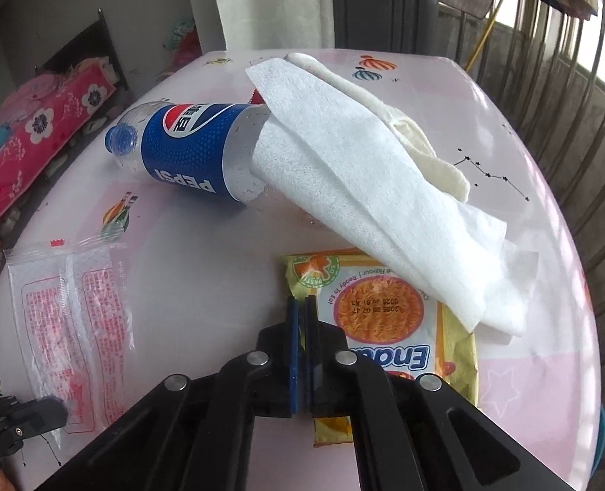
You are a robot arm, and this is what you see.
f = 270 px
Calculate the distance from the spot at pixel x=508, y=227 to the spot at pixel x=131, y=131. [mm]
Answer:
297 mm
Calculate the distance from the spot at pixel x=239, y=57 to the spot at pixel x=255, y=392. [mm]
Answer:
573 mm
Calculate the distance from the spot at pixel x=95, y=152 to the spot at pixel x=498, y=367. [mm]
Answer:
463 mm
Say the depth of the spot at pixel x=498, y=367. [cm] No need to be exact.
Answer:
10 cm
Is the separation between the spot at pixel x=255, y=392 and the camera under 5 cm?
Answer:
no
